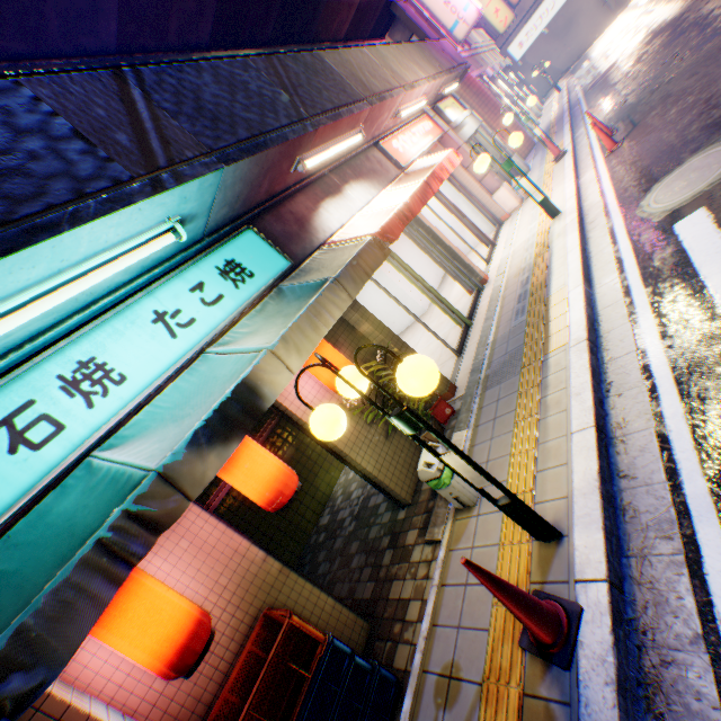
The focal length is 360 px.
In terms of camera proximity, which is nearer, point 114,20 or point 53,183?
point 53,183

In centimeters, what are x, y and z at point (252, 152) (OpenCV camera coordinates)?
(-115, -222, 386)

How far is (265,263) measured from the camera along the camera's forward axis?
4566 millimetres

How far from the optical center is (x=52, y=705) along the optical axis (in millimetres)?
2174

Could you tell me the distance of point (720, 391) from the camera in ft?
9.34

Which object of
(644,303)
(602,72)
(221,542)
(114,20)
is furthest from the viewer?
(602,72)

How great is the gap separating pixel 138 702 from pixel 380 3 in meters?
16.1

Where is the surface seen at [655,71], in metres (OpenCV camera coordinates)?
(8.33, -8.17, 10.20)

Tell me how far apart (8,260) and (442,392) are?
5318 millimetres

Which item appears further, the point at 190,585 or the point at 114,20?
the point at 114,20

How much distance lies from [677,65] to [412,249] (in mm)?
8091

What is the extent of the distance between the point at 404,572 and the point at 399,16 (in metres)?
15.9

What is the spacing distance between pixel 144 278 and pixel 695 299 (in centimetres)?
555

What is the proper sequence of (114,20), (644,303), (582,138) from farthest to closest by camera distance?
(582,138) > (114,20) > (644,303)

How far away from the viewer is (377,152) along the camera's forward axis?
317 inches

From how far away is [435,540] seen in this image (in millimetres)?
4051

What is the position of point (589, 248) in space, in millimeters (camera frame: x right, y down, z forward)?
(3935, -1924, 6188)

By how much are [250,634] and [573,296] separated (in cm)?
564

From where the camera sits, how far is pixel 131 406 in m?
2.99

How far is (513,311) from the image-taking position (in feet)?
21.3

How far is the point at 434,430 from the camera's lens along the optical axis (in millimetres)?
2654

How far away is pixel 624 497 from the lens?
2.88 metres

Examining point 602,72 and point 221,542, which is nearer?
point 221,542
